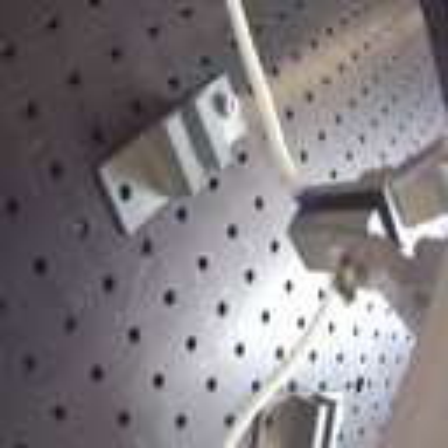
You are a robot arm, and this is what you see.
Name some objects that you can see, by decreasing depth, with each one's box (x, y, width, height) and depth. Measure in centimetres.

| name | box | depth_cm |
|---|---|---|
| silver metal bracket | [256, 392, 87, 56] | 23.0 |
| metal screw | [220, 94, 22, 25] | 21.0 |
| silver metal bracket | [98, 74, 147, 160] | 16.9 |

